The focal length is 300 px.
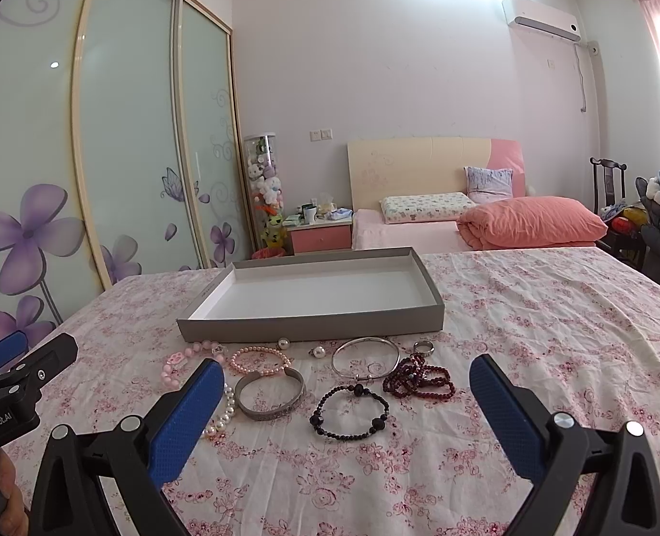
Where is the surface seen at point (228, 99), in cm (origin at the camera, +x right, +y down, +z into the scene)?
(-84.0, -136.2, 202.3)

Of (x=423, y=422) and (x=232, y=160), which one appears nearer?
(x=423, y=422)

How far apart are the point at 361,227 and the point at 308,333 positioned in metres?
1.629

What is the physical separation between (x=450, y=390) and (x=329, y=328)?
0.480 feet

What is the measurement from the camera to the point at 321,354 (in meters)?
0.300

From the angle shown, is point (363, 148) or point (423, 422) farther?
point (363, 148)

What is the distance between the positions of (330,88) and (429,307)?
229.4cm

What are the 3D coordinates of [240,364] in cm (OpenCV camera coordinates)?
(-10.0, 10.5, 30.4)

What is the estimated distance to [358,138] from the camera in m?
2.183

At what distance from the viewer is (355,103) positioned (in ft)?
6.847

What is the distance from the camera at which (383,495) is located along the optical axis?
5.81 inches

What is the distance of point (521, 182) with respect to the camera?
79.50 inches

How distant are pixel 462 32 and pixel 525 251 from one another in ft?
7.987

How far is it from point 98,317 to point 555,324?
743 mm

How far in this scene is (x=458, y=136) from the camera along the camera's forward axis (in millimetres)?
2076

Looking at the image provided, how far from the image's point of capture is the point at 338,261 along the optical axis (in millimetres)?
507

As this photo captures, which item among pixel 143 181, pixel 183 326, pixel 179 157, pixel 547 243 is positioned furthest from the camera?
pixel 179 157

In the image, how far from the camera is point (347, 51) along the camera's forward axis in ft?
6.302

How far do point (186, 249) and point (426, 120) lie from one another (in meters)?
1.973

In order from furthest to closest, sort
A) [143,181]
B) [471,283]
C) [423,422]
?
[143,181]
[471,283]
[423,422]

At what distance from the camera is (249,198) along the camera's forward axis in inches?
95.57

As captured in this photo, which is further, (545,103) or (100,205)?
(545,103)

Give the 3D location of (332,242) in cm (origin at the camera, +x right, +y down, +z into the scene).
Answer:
(1.7, -18.3, 212.7)
